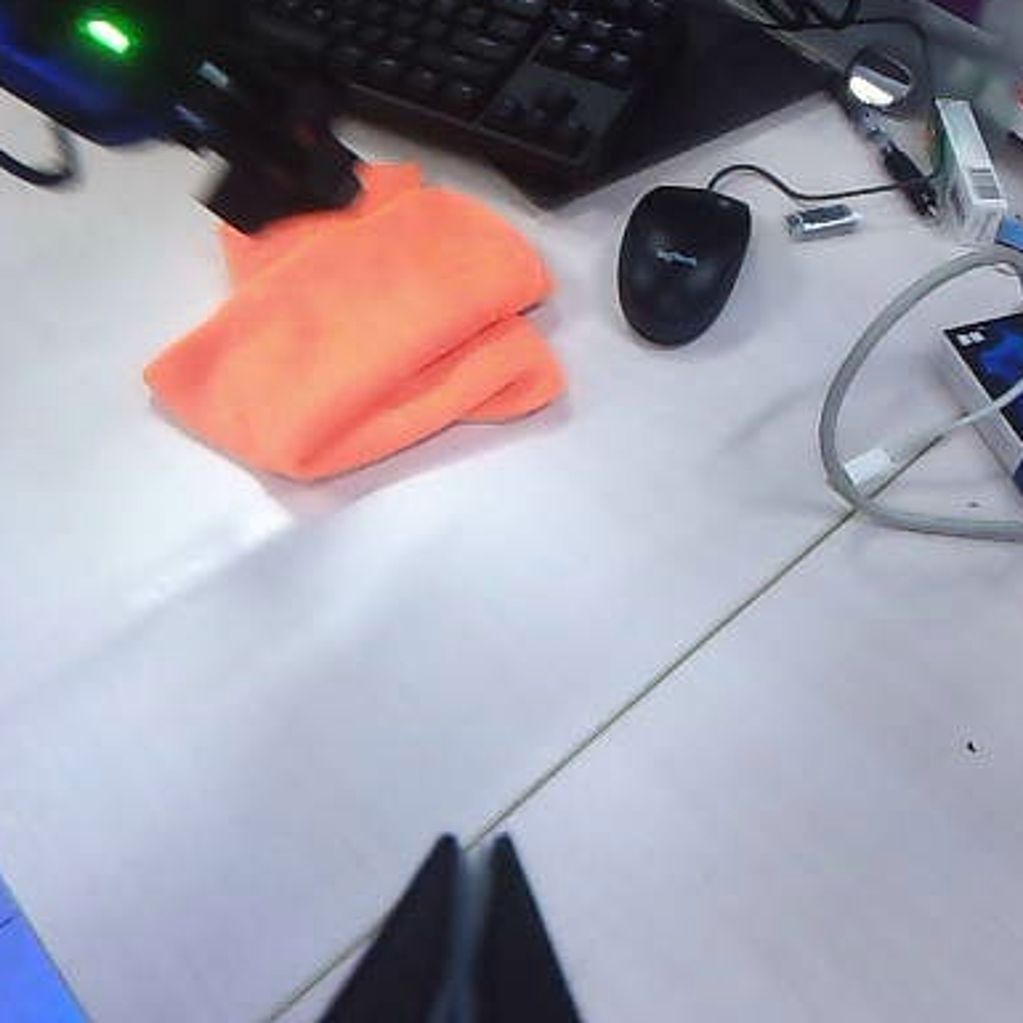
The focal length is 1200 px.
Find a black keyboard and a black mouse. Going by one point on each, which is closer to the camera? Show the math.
Black keyboard: pixel (476, 46), depth ≈ 67.2 cm
Black mouse: pixel (689, 232), depth ≈ 60.0 cm
Comparison: 60.0 < 67.2
Closer: black mouse
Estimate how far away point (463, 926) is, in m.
0.095
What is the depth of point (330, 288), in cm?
57.9
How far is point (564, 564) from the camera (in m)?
0.510
